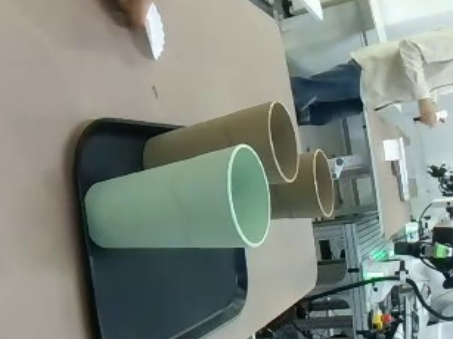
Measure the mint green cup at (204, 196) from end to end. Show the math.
Actual size ≈ 17.0 cm
Edge pixels: (86, 196), (269, 196)
Size in the image = 269 − 86 = 183 px
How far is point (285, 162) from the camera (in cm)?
56.6
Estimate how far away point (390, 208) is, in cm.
242.3
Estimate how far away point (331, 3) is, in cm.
382.5
